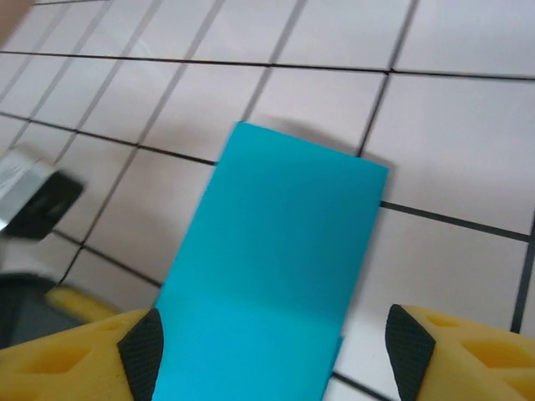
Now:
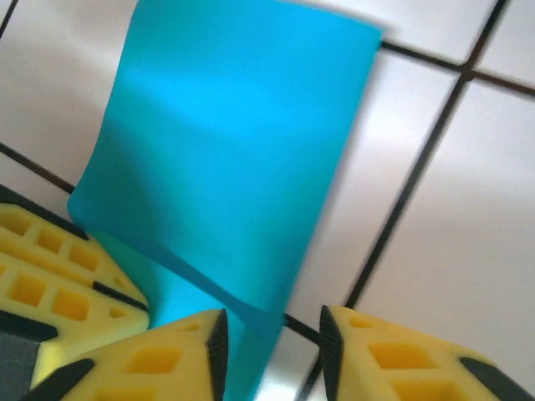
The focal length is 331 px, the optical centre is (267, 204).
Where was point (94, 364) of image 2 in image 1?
on the gripper
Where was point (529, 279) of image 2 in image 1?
[386, 298]
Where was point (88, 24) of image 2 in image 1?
[156, 187]
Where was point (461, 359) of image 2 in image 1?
on the gripper
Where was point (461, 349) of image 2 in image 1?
on the gripper
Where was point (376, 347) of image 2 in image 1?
on the gripper
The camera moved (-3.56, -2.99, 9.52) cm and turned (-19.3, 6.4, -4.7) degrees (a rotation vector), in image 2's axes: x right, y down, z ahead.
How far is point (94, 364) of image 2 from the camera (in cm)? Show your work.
Same point in image 1: it moves with the camera, so can't triangulate
Depth by eye: about 6.3 cm
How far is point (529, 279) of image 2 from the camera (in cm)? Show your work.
Same point in image 1: (386, 298)
Lens distortion: small
Corrected for the turn = (386, 298) rotated by (19.3, -6.4, 4.7) degrees = (339, 190)
Parallax in x = 339 - 529 = -190 px
Pixels from centre = 339 - 267 = 72 px
Depth = (focal length * move right - pixels from centre * move ahead) / parallax = (331 * (-3.56) - 72 * 9.52) / (-190) = (-1178.36 - 685.44) / (-190) = -1863.8 / (-190) = 9.8 cm
